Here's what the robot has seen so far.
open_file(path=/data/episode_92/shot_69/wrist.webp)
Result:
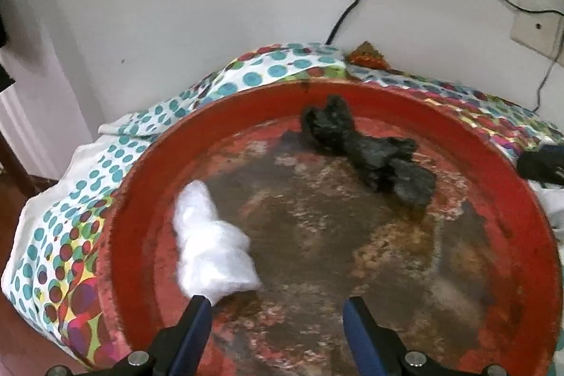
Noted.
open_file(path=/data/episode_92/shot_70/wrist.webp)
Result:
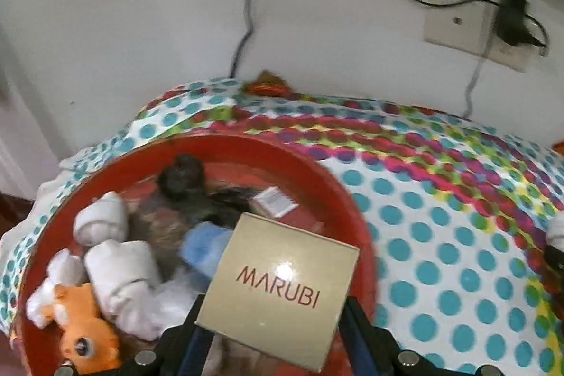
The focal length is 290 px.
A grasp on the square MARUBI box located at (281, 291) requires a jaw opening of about four centimetres.
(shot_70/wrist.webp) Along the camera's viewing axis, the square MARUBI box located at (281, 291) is nine centimetres out.
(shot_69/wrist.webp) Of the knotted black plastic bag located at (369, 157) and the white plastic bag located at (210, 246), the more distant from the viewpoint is the knotted black plastic bag.
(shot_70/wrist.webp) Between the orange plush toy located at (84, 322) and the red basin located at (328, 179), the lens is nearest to the orange plush toy.
